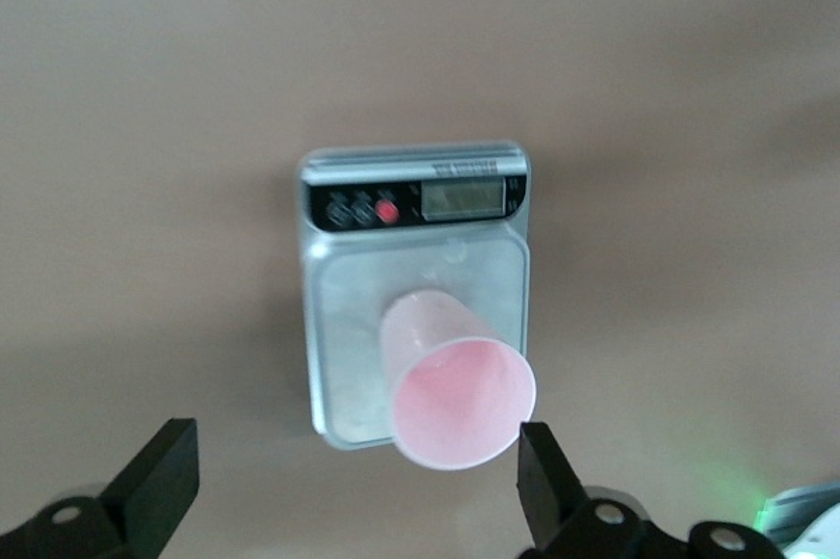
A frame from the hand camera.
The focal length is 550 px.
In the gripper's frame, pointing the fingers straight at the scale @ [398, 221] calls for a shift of 1.2 centimetres right and 5.1 centimetres up.
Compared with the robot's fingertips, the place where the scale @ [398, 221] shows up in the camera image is higher.
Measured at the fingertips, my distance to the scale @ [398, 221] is 18.1 centimetres.
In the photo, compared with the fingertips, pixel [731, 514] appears lower.
